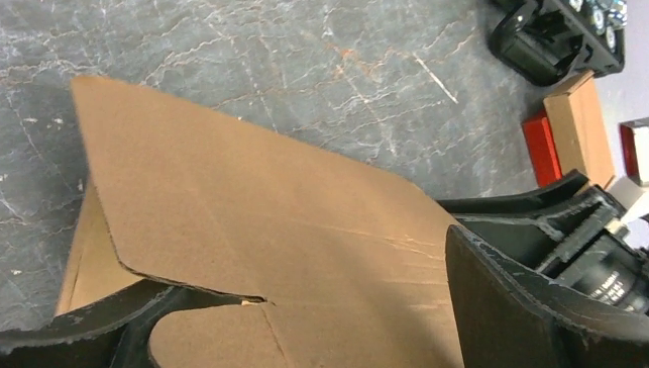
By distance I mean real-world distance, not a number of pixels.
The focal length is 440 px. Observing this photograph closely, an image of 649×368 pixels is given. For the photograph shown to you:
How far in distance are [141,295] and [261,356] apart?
2.9 centimetres

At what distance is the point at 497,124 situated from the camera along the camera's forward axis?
0.44m

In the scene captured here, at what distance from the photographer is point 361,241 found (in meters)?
0.18

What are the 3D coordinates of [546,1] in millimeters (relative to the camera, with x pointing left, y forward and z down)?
(-218, 413, -179)

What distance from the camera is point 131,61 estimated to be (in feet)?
0.77

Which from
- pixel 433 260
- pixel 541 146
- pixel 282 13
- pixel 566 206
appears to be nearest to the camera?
pixel 433 260

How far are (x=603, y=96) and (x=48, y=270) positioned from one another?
70.8 centimetres

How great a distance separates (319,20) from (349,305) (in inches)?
9.36

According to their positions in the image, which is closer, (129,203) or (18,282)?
(129,203)

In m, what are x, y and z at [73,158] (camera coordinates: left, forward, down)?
(0.121, 0.217, -0.013)

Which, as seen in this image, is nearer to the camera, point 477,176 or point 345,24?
point 345,24

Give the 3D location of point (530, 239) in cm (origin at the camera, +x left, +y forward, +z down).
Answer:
(-14.0, 28.7, 3.7)

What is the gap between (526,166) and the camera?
1.558 ft

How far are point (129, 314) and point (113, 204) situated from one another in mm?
46

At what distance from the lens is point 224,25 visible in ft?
0.88

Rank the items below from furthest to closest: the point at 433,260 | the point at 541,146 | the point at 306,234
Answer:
the point at 541,146
the point at 433,260
the point at 306,234

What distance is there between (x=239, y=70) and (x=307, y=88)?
0.165 feet

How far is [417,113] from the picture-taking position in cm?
37.0

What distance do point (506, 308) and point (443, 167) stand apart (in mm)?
308

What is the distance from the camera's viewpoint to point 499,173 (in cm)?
44.0

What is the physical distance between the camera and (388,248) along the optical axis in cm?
18.3

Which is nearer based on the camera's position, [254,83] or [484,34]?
[254,83]

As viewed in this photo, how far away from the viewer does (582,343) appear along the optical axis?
2.33 inches
